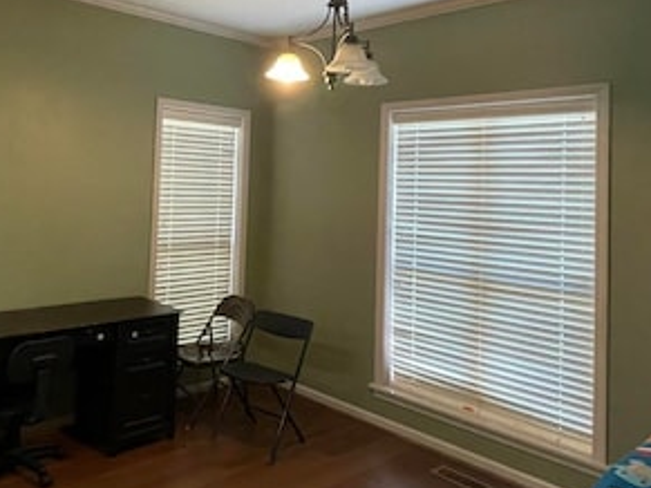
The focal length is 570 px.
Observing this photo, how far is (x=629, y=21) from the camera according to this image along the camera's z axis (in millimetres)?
3124

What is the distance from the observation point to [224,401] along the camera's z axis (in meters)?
3.95

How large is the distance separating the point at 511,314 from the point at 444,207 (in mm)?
701

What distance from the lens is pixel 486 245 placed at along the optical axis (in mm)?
3696

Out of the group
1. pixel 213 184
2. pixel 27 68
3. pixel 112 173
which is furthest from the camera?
pixel 213 184

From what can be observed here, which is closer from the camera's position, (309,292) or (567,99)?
(567,99)

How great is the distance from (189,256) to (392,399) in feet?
5.36

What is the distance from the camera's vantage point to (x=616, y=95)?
10.5 feet

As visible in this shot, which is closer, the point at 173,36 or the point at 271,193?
the point at 173,36

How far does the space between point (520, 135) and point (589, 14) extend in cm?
69

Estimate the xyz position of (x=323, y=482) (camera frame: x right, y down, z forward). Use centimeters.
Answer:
(-7, 123, 333)

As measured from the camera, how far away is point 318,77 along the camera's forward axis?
4258 millimetres

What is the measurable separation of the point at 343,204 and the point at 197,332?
1.43 metres

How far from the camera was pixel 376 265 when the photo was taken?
4.07 m

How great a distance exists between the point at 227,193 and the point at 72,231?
134 cm

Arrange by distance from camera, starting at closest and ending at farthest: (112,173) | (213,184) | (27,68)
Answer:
(27,68), (112,173), (213,184)

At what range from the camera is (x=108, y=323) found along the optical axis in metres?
3.10

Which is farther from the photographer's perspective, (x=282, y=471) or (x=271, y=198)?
(x=271, y=198)

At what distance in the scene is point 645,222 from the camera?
125 inches

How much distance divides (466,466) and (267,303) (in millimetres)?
1696

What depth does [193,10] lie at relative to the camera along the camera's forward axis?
3592 mm

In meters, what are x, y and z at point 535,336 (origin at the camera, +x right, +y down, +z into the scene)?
(1.06, 0.46, 3.58)

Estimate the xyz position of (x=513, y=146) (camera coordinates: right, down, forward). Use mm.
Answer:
(1000, -581, 3534)
